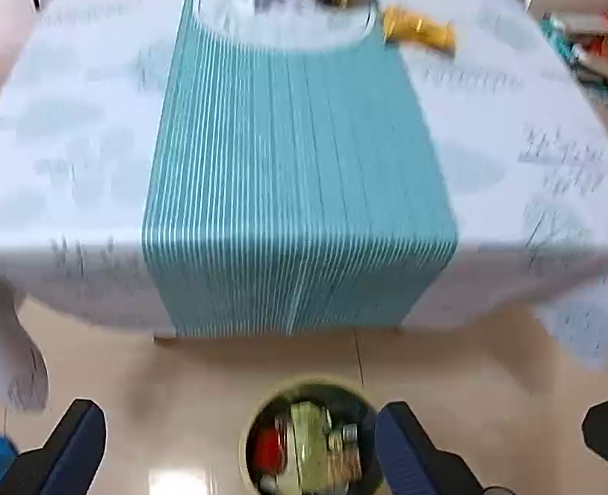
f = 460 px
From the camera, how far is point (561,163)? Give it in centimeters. 39.7
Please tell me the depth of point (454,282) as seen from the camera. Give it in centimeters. 38.2
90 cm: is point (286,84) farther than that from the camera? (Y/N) N
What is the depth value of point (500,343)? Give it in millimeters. 1005
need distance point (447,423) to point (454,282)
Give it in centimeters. 64.9
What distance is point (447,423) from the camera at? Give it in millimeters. 904
